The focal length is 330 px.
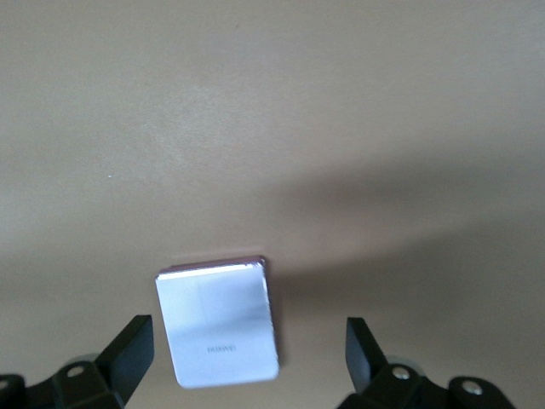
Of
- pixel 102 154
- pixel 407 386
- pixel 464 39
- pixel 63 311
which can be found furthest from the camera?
pixel 63 311

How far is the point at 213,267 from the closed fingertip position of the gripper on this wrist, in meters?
0.07

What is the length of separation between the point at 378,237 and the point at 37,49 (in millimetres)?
263

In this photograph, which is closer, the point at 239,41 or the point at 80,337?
the point at 239,41

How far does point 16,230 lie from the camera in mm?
242

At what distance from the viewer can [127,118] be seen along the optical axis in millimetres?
223

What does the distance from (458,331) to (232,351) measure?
15.7 cm

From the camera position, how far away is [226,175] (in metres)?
0.22

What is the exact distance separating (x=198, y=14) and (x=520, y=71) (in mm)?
203

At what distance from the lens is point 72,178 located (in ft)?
0.76

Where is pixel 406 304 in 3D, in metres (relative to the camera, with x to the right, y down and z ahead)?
(0.092, 0.069, 0.228)

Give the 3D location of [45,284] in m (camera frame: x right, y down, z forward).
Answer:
(-0.173, 0.059, 0.247)

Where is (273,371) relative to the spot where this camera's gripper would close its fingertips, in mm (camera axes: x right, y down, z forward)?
(10, 55, 63)

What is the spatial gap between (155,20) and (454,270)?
0.26 metres

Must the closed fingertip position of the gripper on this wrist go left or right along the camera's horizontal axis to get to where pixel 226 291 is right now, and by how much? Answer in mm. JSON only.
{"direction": "left", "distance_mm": 22}

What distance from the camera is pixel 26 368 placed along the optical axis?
0.26m

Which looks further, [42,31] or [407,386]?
[42,31]

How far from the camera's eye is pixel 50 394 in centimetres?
9.9

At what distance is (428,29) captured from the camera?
20.0 centimetres

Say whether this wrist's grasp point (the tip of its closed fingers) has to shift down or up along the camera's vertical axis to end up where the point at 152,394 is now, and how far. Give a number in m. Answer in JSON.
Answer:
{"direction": "down", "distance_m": 0.087}

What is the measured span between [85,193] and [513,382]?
13.02 inches

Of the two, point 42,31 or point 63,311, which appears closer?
point 42,31

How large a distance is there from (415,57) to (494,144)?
0.07 meters

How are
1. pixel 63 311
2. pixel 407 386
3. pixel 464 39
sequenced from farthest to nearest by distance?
1. pixel 63 311
2. pixel 464 39
3. pixel 407 386

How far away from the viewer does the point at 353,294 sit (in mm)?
229

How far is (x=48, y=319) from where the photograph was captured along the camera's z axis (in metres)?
0.25

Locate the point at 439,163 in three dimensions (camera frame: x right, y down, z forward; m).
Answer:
(0.107, -0.028, 0.212)
